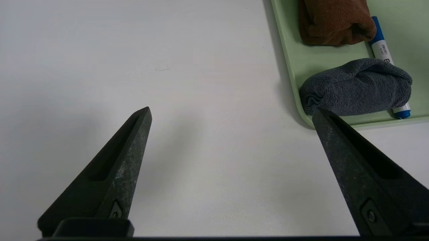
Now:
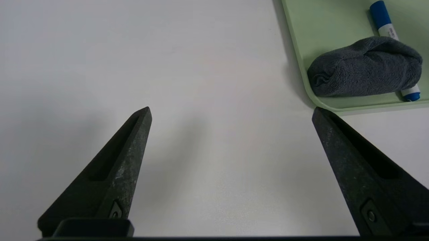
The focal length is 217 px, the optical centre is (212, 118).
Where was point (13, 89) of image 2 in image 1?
[10, 112]
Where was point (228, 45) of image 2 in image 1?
[221, 64]
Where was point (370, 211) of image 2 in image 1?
on the gripper
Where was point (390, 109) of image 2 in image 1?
[381, 126]
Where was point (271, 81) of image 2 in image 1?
[264, 99]
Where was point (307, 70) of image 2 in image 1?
[299, 89]
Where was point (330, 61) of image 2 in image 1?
[320, 84]
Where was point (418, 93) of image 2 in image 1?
[408, 111]
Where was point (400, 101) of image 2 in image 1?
[391, 118]
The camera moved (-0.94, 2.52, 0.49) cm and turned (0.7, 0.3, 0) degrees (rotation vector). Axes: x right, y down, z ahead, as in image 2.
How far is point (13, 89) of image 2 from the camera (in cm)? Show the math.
In image 1: (10, 112)
Lens distortion: small
Without the rotation = (10, 112) rotated by (-0.7, -0.3, 0) degrees = (8, 115)
Parallax in y = 115 - 89 = 26 px
Pixels from centre = 115 - 118 = -3 px
Depth = (focal length · move down - pixels from centre · move ahead) / parallax = (217 · 2.52 - (-3) · 0.49) / 26 = (546.84 - (-1.47)) / 26 = 548.31 / 26 = 21.1 cm
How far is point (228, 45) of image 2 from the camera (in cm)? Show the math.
In image 1: (221, 64)
Lens distortion: small
Without the rotation = (221, 64) rotated by (-0.7, -0.3, 0) degrees = (220, 67)
Parallax in y = 67 - 45 = 22 px
Pixels from centre = 67 - 118 = -51 px
Depth = (focal length · move down - pixels from centre · move ahead) / parallax = (217 · 2.52 - (-51) · 0.49) / 22 = (546.84 - (-24.99)) / 22 = 571.83 / 22 = 26.0 cm
